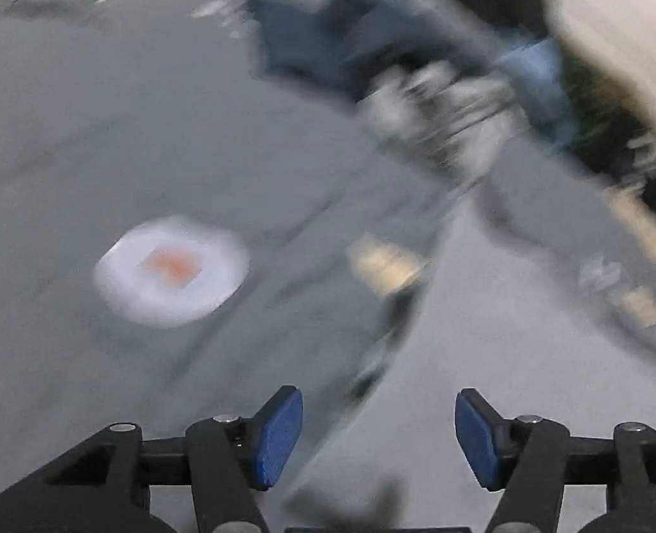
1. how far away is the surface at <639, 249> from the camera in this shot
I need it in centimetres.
The depth is 68.8 cm.
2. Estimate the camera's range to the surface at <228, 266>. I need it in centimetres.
26.3 cm from the camera.
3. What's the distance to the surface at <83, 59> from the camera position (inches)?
13.1 in from the camera.
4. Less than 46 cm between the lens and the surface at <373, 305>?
yes
